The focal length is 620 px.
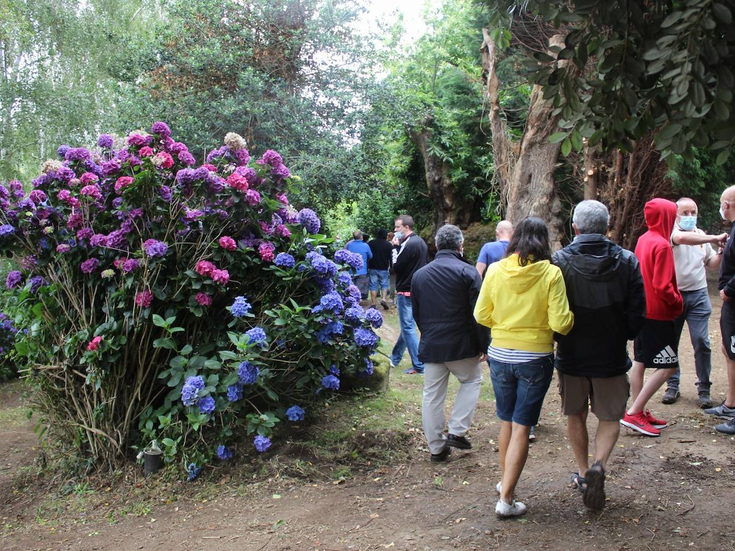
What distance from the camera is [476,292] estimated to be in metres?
4.78

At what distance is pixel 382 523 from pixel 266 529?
0.77 metres

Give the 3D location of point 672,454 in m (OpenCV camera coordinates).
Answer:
(2.36, 1.38, 4.72)

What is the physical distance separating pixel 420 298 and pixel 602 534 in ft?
7.12

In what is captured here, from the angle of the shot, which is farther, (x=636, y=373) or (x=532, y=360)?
(x=636, y=373)

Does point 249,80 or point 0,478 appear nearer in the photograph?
point 0,478

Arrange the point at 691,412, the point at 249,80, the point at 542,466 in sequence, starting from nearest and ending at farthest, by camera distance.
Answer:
the point at 542,466 → the point at 691,412 → the point at 249,80

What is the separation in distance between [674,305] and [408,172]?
13384 mm

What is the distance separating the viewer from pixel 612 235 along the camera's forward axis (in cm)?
1254

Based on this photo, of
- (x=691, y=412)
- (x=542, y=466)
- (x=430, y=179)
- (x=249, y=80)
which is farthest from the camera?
(x=430, y=179)

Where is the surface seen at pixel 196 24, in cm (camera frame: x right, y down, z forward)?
(-323, -476, 1176)

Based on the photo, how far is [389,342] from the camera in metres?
11.3

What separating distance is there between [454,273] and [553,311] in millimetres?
1282

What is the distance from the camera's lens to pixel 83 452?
5599 millimetres

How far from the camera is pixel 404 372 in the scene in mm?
8273

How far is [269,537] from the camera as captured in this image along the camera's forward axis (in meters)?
3.94

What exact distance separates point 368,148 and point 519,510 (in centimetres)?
977

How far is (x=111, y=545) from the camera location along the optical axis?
421 cm

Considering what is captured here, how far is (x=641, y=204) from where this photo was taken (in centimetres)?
1319

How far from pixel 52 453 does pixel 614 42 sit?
5.89m

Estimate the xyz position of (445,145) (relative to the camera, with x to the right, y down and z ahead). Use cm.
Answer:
(204, -340, 1605)

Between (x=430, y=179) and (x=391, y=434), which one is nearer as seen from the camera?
(x=391, y=434)

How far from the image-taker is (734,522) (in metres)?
3.59
